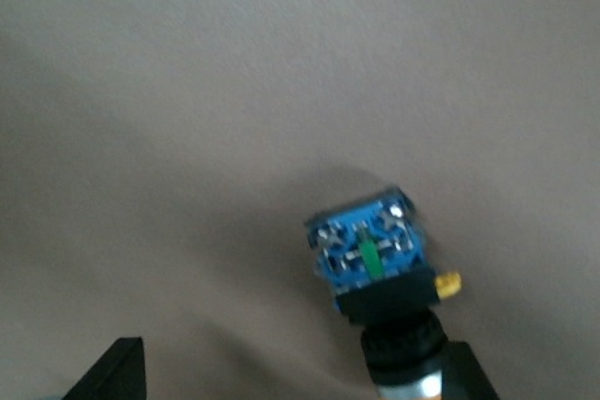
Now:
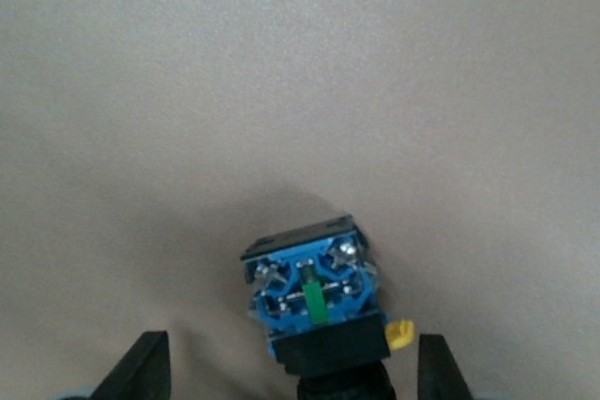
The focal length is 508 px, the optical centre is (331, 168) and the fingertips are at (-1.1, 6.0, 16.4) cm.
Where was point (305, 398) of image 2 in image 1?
[368, 344]
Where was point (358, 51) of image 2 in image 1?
[393, 39]
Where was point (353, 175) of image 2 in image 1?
[396, 150]
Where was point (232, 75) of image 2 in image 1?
[284, 71]
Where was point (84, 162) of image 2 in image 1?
[164, 157]
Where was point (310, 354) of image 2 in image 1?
[370, 305]
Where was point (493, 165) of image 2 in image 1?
[523, 132]
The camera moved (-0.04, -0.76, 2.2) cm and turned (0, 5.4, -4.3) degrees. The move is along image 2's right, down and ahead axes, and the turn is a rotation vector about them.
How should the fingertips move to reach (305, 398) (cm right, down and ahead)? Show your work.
Same point in image 1: (368, 344)
Lens distortion: small
With the camera's turn undone = (368, 344) rotated by (0, -5.4, 4.3) degrees = (307, 344)
Shift in y = 344 − 398 = -54 px
Pixels from centre = 344 − 168 = 176 px
Depth = (focal length × move down − pixels from centre × move ahead) ÷ shift = (508 × (-0.76) − 176 × 2.2) ÷ (-54) = (-386.08 − 387.2) ÷ (-54) = -773.28 ÷ (-54) = 14.3 cm
Right of the camera = (x − centre x) × depth ÷ focal length = (305 − 331) × 14.3 ÷ 508 = -0.7 cm
Down from the camera = (y − centre y) × depth ÷ focal length = (398 − 168) × 14.3 ÷ 508 = 6.5 cm
From the fingertips = (right, down, depth) − fingertips = (-0.7, 6.5, 14.3) − (-1.1, 6.0, 16.4) = (0.4, 0.5, -2.1) cm
Would the fingertips close on that exact spot? yes
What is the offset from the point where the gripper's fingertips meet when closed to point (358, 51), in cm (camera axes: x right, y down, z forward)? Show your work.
Same point in image 1: (393, 39)
Lens distortion: small
With the camera's turn undone = (393, 39) rotated by (0, -5.4, 4.3) degrees = (354, 43)
Shift in y = 43 − 51 = -8 px, too small to triangulate
Depth ≈ 16.1 cm
Right of the camera = (x − centre x) × depth ÷ focal length = (358 − 331) × 16.1 ÷ 508 = 0.9 cm
Down from the camera = (y − centre y) × depth ÷ focal length = (51 − 168) × 16.1 ÷ 508 = -3.7 cm
From the fingertips = (right, down, depth) − fingertips = (0.9, -3.7, 16.1) − (-1.1, 6.0, 16.4) = (2.0, -9.7, -0.3) cm
Would the fingertips close on that exact spot? no
